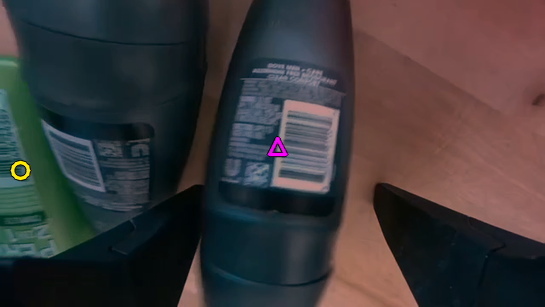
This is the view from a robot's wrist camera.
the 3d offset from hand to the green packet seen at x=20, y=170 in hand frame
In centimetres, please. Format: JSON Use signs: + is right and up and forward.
{"right_cm": -9.4, "up_cm": 1.8, "forward_cm": -1.2}

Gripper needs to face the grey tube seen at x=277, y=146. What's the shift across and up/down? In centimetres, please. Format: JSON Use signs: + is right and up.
{"right_cm": -0.9, "up_cm": 3.3}

